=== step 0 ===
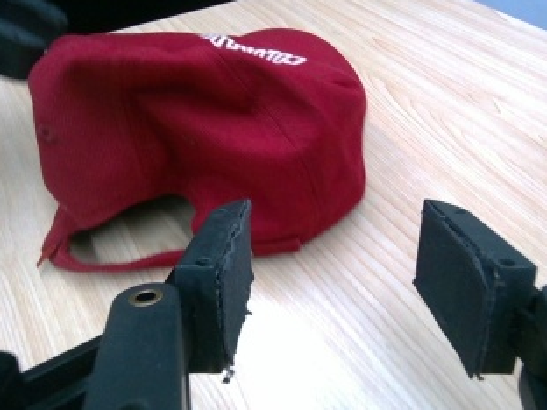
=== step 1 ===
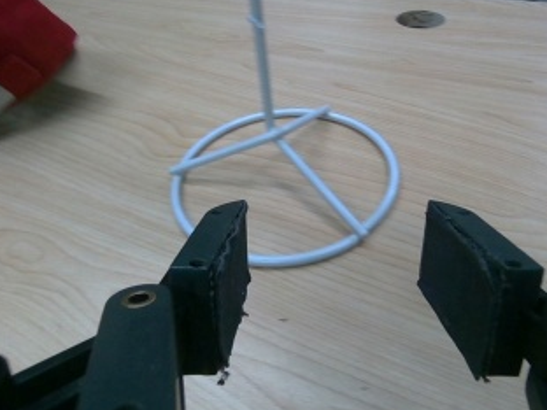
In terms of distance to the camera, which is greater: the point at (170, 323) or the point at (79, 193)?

the point at (79, 193)

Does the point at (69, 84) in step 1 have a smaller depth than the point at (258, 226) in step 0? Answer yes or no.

no

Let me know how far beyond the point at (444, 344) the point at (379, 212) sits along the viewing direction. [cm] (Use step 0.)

around 5.5cm

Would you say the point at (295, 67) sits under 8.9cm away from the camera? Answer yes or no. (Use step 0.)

no

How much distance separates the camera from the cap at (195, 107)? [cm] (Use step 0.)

around 19.1cm

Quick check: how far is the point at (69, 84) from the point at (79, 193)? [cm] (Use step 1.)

around 16.1cm

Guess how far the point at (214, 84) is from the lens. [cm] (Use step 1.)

around 32.3cm

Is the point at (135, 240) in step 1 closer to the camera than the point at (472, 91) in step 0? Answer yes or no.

yes

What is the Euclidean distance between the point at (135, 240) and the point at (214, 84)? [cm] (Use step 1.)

around 16.7cm

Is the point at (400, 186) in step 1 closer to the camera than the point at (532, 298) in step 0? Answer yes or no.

no

